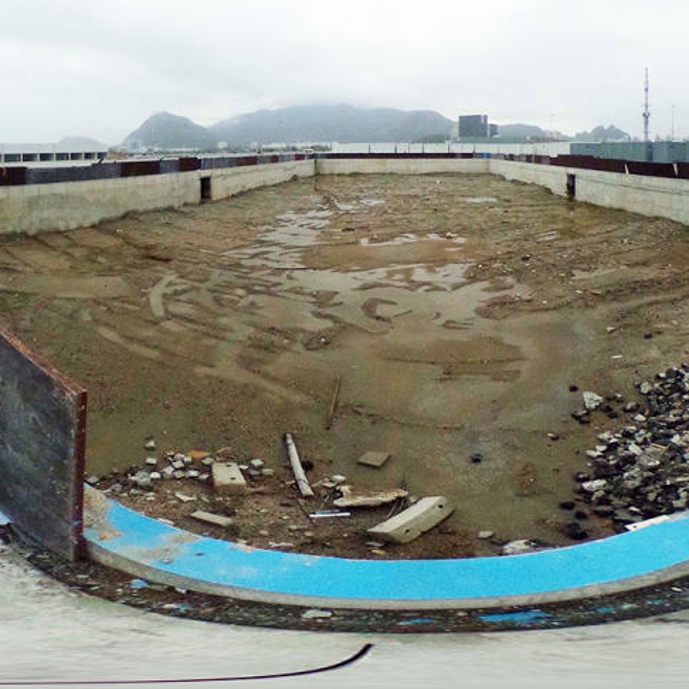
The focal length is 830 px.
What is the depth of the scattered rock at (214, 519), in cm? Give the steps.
Opposite edges: (190, 513), (233, 524)
True size ≈ 38.4 cm
Size in pixels = √((233 - 190)² + (524 - 513)²) = 44 px
Depth = focal length × true size / size in pixels = 830 × 38.4 / 44 = 724.4 cm
